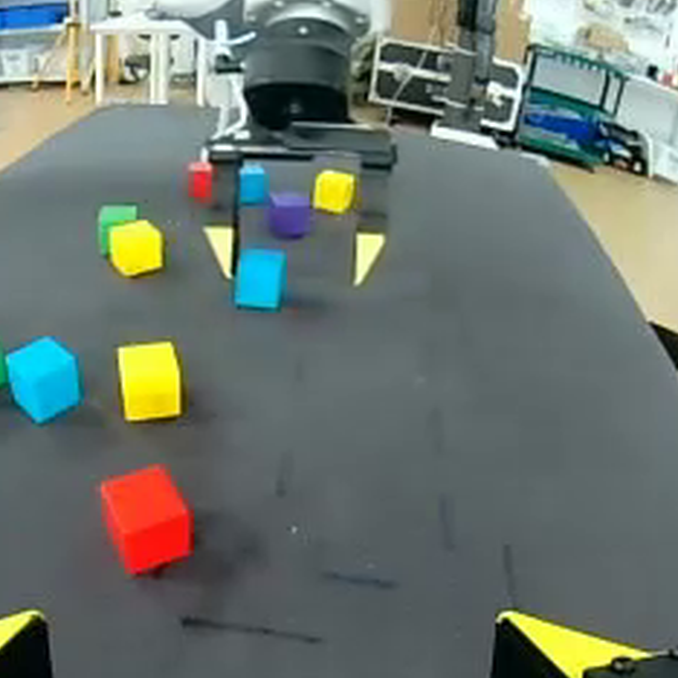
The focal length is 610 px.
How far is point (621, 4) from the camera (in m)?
3.350
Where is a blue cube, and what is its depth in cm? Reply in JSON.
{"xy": [47, 383], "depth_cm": 30.9}
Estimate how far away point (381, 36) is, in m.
3.474
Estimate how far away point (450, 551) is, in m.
0.282
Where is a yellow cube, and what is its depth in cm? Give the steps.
Position in the image: (149, 369)
Edges: (147, 346), (154, 419)
Apparent span = sqrt((154 - 147)^2 + (419 - 346)^2) = 73 px
Actual span ≈ 3.9 cm
Distance from the camera = focal length * actual span / apparent span = 610 * 3.9 / 73 = 32.6 cm
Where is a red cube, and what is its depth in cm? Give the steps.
Position in the image: (149, 517)
Edges: (130, 474), (166, 563)
Apparent span = sqrt((166 - 130)^2 + (563 - 474)^2) = 96 px
Actual span ≈ 4.1 cm
Distance from the camera = focal length * actual span / apparent span = 610 * 4.1 / 96 = 26.1 cm
